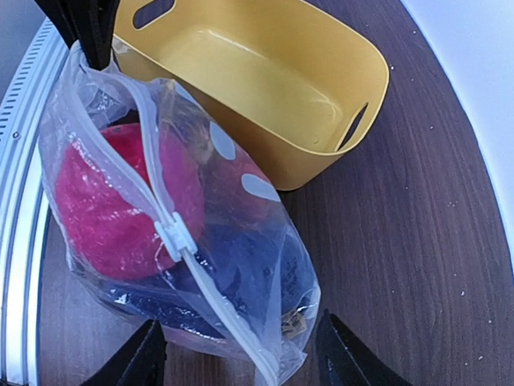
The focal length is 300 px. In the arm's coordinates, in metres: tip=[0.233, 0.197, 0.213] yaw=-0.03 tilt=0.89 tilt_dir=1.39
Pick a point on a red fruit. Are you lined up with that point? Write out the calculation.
Red fruit: pixel (113, 236)
Going straight down, the gripper lands at: (203, 319)
Offset right in the image ≈ -0.049 m
Offset up in the image ≈ 0.035 m
Image right, in the arm's axes = (cos(yaw), sin(yaw)) = (cos(-0.03), sin(-0.03)) = (1.000, -0.030)
Image up, in the arm's axes = (-sin(yaw), cos(yaw)) = (0.030, 1.000)
Move = offset right * image right + offset up * image up = -0.049 * (1.000, -0.030) + 0.035 * (0.030, 1.000) = (-0.048, 0.036) m
Goal = tip + move = (0.233, 0.197) + (-0.048, 0.036) = (0.185, 0.233) m
Length of the move = sqrt((-0.048)^2 + 0.036^2) = 0.060 m
Lined up (within 0.02 m)? 0.060 >= 0.02, so no
